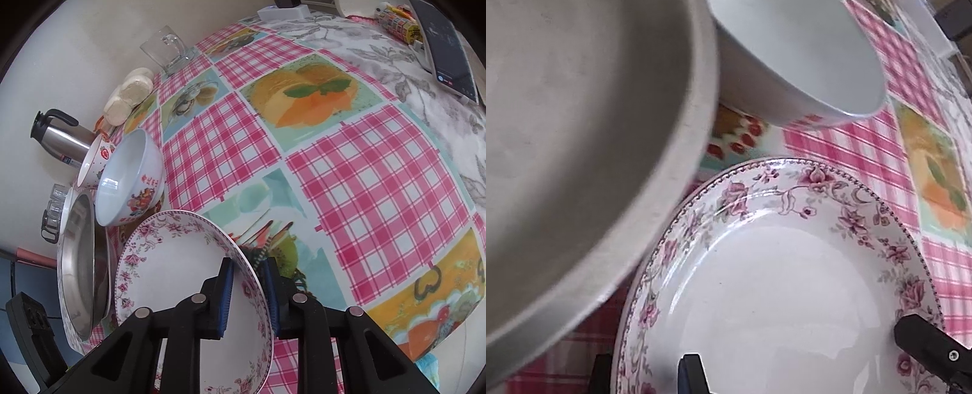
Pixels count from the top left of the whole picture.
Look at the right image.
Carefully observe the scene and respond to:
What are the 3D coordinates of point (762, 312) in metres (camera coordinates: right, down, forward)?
(0.014, 0.043, 0.145)

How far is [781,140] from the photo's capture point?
20.4 cm

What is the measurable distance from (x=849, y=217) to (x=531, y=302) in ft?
0.470

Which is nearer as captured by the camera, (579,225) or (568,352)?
(579,225)

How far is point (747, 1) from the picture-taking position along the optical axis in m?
0.194

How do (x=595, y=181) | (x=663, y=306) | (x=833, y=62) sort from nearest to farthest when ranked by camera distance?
1. (x=595, y=181)
2. (x=663, y=306)
3. (x=833, y=62)

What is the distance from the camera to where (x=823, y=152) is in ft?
0.719

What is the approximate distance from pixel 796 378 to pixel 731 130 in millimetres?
115

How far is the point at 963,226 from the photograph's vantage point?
307 millimetres

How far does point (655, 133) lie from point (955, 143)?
0.380 m

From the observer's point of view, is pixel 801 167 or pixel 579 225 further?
pixel 801 167

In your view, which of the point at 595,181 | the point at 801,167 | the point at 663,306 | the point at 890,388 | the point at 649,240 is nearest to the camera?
the point at 649,240

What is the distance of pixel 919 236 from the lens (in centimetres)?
25.2

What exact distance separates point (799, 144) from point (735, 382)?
5.06 inches

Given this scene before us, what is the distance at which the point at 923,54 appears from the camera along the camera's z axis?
0.432 meters

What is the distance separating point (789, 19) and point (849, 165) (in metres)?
0.090

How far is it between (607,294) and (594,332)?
58mm

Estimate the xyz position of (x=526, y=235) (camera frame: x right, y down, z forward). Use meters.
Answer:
(-0.051, 0.009, 0.090)

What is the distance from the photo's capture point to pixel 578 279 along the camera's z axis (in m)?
0.068

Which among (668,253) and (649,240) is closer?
(649,240)

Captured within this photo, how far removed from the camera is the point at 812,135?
0.221 meters

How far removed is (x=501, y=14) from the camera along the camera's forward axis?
113mm

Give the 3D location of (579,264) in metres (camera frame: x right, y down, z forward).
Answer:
(-0.028, 0.012, 0.069)
